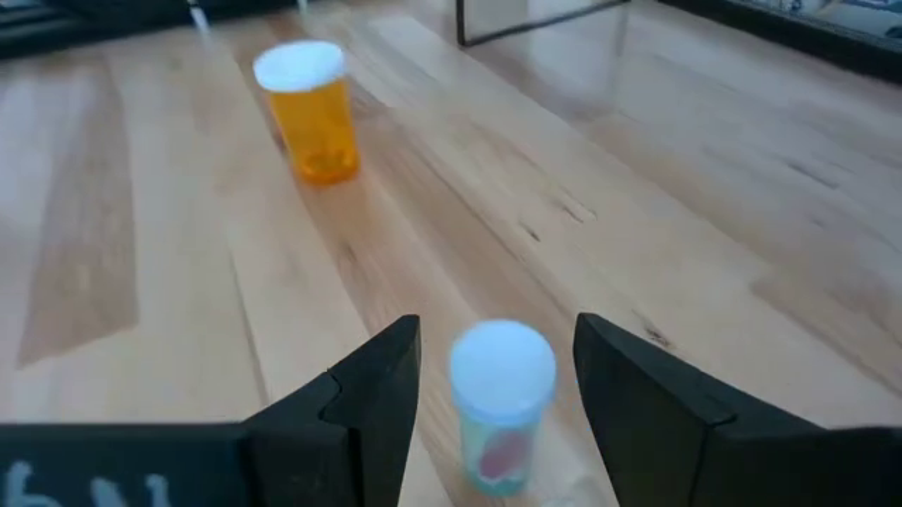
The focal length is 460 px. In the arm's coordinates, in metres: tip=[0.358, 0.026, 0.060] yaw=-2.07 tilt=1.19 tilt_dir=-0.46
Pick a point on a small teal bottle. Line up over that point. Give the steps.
Small teal bottle: pixel (501, 403)
Where the gripper would land: (501, 348)
Error right in the image ≈ 0.000 m
Error up in the image ≈ -0.014 m
Image right, in the arm's axes = (cos(yaw), sin(yaw)) = (cos(-2.07), sin(-2.07)) = (-0.479, -0.878)
Image up, in the arm's axes = (-sin(yaw), cos(yaw)) = (0.878, -0.479)
Move = error right × image right + error up × image up = 0.000 × (-0.479, -0.878) + (-0.014) × (0.878, -0.479) = (-0.012, 0.007) m
Goal = tip + move = (0.358, 0.026) + (-0.012, 0.007) = (0.346, 0.033) m
Length of the move = √((-0.012)² + 0.007²) = 0.014 m
Already lined up (within 0.02 m)? 0.014 < 0.02, so yes
